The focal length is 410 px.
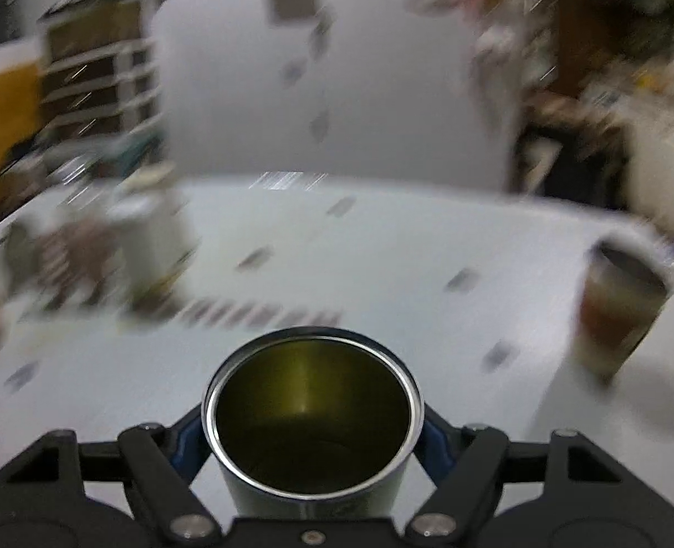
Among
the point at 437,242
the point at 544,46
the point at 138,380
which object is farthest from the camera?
the point at 544,46

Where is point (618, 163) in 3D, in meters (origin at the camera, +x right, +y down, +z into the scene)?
(0.936, -0.383, 1.107)

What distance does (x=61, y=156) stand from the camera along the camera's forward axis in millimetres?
1065

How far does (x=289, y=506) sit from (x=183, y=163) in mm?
1416

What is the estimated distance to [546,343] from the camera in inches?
13.71

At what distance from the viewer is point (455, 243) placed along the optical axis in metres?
0.50

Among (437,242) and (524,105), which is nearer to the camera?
(437,242)

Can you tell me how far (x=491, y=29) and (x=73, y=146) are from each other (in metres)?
1.29

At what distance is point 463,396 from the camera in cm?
30.0

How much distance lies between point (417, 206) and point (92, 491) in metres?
0.53

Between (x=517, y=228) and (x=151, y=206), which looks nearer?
(x=151, y=206)

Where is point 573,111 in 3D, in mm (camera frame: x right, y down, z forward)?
(755, -529, 1086)

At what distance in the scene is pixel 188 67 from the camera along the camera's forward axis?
1147 millimetres

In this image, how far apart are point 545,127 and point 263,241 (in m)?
1.05

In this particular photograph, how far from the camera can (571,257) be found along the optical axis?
18.82 inches

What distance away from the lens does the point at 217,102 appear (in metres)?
1.21

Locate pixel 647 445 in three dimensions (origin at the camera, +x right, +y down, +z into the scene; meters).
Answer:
(0.253, 0.130, 0.241)

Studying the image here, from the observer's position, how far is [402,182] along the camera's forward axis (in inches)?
49.00

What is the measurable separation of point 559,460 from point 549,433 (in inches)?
9.28

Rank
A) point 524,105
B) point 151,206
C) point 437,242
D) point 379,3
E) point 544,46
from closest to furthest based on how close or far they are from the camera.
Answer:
point 151,206
point 437,242
point 379,3
point 524,105
point 544,46

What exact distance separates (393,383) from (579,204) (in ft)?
4.38

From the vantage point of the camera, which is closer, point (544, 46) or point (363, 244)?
point (363, 244)

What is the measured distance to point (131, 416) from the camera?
0.911 ft
